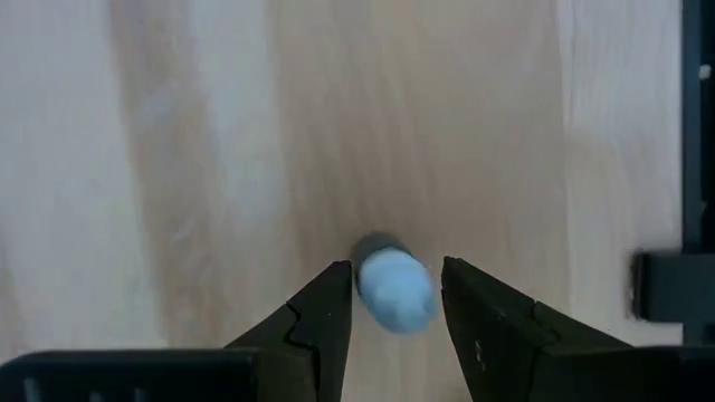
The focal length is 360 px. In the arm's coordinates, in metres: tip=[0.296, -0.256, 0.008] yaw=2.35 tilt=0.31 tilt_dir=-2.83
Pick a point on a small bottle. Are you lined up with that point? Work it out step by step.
Small bottle: pixel (393, 286)
Where the gripper would land: (394, 267)
Offset right in the image ≈ -0.004 m
Offset up in the image ≈ -0.002 m
Image right, in the arm's axes = (cos(yaw), sin(yaw)) = (cos(2.35), sin(2.35)) = (-0.703, 0.711)
Image up, in the arm's axes = (-sin(yaw), cos(yaw)) = (-0.711, -0.703)
Move = offset right × image right + offset up × image up = -0.004 × (-0.703, 0.711) + (-0.002) × (-0.711, -0.703) = (0.004, -0.001) m
Target = tip + move = (0.296, -0.256) + (0.004, -0.001) = (0.300, -0.257) m
Distance to move = √(0.004² + (-0.001)²) = 0.004 m
Lined up (within 0.02 m)? 0.004 < 0.02, so yes
